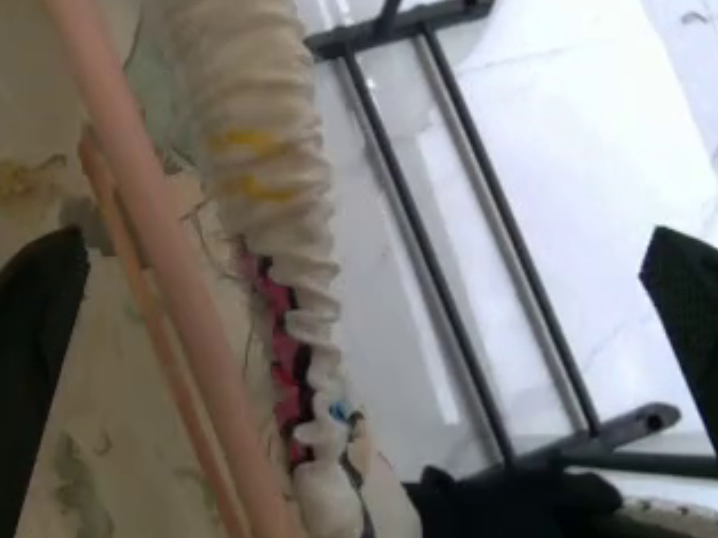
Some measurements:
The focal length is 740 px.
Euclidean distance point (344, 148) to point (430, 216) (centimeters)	18.0
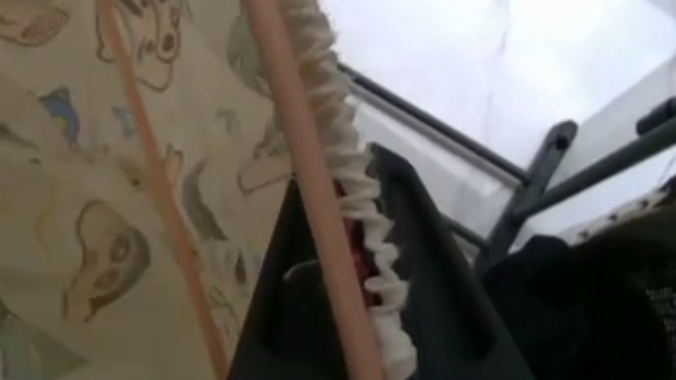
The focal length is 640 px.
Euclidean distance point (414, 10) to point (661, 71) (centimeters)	48.6
